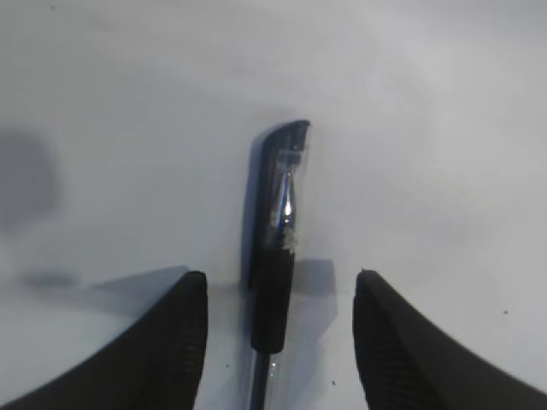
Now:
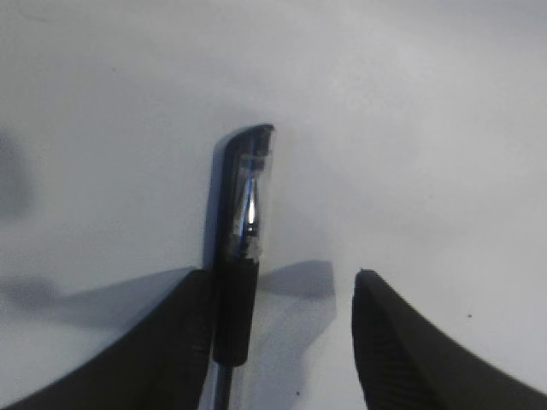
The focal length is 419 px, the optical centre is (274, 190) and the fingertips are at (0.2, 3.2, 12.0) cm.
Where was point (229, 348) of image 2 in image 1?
[266, 336]
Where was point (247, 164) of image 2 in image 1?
[284, 159]
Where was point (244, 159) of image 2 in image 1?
[281, 154]
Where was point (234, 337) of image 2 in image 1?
[271, 325]
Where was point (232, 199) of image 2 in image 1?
[269, 193]
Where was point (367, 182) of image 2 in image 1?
[395, 181]
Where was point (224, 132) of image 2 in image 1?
[262, 129]
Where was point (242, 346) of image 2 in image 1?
[279, 334]
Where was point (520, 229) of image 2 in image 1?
out of view
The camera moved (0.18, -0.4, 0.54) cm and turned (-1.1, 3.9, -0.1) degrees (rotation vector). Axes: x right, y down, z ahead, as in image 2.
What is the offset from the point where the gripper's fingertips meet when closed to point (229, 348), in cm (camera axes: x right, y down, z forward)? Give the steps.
In image 1: (266, 336)
Lens distortion: small
With the camera's turn undone = (266, 336) rotated by (1.1, -3.9, 0.1) degrees = (237, 328)
Shift in y = 328 - 348 = -20 px
Pixels from centre = 328 - 190 = 138 px
Depth = (focal length · move down - pixels from centre · move ahead) / shift = (419 · (-0.4) - 138 · 0.54) / (-20) = (-167.6 - 74.52) / (-20) = -242.12 / (-20) = 12.1 cm
Right of the camera = (x - centre x) · depth / focal length = (229 - 274) · 12.1 / 419 = -1.3 cm
Down from the camera = (y - centre y) · depth / focal length = (348 - 190) · 12.1 / 419 = 4.6 cm
Offset = (right, down, depth) - fingertips = (-1.3, 4.6, 12.1) - (0.2, 3.2, 12.0) = (-1.5, 1.4, 0.1) cm
If I closed now, would that point be between the fingertips? maybe
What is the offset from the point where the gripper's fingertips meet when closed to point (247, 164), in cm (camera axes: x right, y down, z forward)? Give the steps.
In image 1: (284, 159)
Lens distortion: small
With the camera's turn undone = (284, 159) rotated by (1.1, -3.9, 0.1) degrees = (256, 151)
Shift in y = 151 - 164 = -13 px
Pixels from centre = 151 - 190 = -39 px
Depth = (focal length · move down - pixels from centre · move ahead) / shift = (419 · (-0.4) - (-39) · 0.54) / (-13) = (-167.6 - (-21.06)) / (-13) = -146.54 / (-13) = 11.3 cm
Right of the camera = (x - centre x) · depth / focal length = (247 - 274) · 11.3 / 419 = -0.7 cm
Down from the camera = (y - centre y) · depth / focal length = (164 - 190) · 11.3 / 419 = -0.7 cm
Offset = (right, down, depth) - fingertips = (-0.7, -0.7, 11.3) - (0.2, 3.2, 12.0) = (-0.9, -3.9, -0.7) cm
If I closed now, would that point be between the fingertips? no
